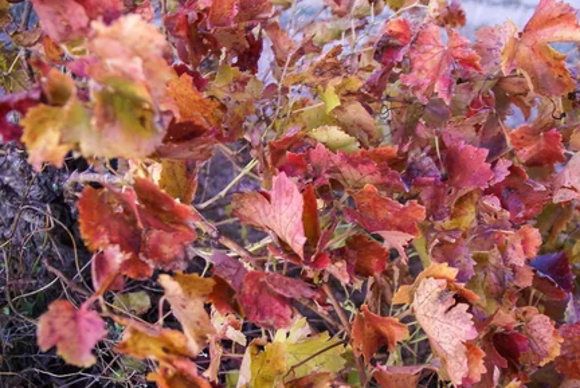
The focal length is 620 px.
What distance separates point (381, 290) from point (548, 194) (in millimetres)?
274

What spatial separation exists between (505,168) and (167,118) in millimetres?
458

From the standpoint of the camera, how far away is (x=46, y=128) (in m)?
0.46

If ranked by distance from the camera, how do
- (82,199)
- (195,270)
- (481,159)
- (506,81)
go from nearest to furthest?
(82,199), (481,159), (506,81), (195,270)

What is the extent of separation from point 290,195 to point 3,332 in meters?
0.67

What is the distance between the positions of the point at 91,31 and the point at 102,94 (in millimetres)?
98

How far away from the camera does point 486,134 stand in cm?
87

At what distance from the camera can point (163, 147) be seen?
1.93ft

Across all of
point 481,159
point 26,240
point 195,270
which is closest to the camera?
point 481,159

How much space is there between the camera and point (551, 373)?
43.2 inches

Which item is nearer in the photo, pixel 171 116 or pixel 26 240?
pixel 171 116

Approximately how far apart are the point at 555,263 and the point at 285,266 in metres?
0.47

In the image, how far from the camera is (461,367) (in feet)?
2.12

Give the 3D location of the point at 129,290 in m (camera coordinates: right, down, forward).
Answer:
(-0.31, 0.19, 1.22)

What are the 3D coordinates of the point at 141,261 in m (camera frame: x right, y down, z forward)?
(-0.13, 0.06, 0.56)

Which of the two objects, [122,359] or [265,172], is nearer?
[265,172]

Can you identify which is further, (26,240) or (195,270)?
(195,270)

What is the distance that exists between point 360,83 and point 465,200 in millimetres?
222

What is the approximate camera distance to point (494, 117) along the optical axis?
2.85 feet

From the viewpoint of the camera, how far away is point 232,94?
84 centimetres

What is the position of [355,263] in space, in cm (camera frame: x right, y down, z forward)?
(8, 8, 73)

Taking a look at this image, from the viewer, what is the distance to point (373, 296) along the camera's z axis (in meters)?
0.90

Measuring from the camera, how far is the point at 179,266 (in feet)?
1.91
